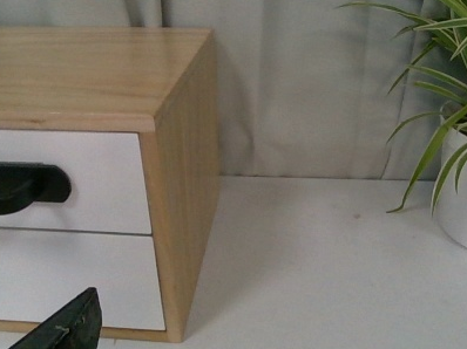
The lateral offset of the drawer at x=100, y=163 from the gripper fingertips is 10.3 cm to the left.
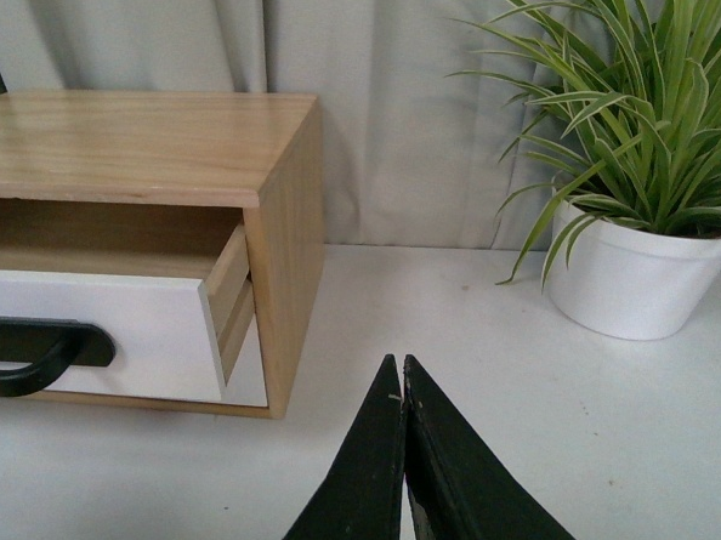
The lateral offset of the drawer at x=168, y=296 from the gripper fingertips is 9.4 cm to the left.
